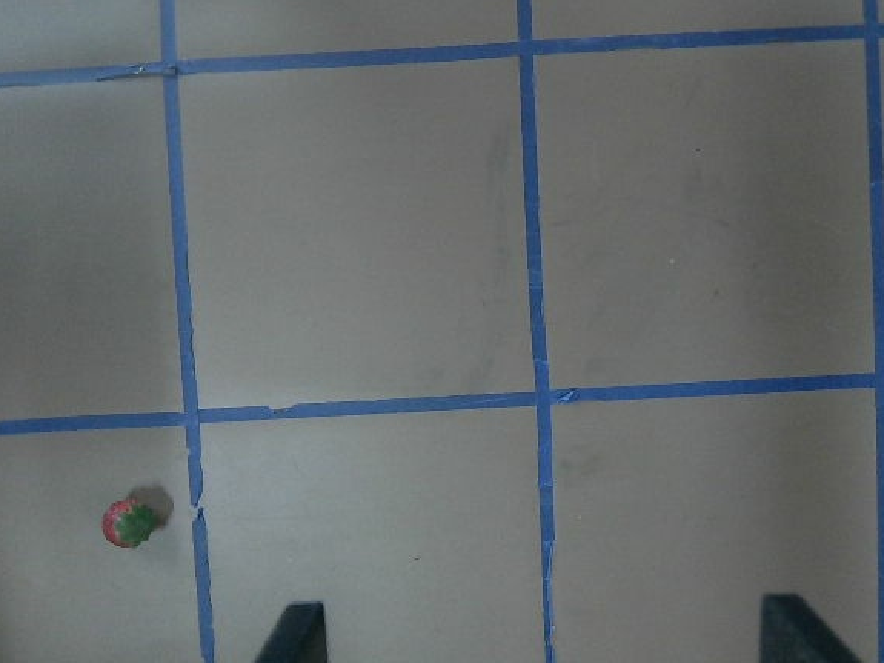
how much to nudge the hand left or right for the strawberry -> Left 24.9 centimeters
If the hand keeps moving straight where it points, how far until the fingertips are level with the strawberry? -> 30.0 centimeters
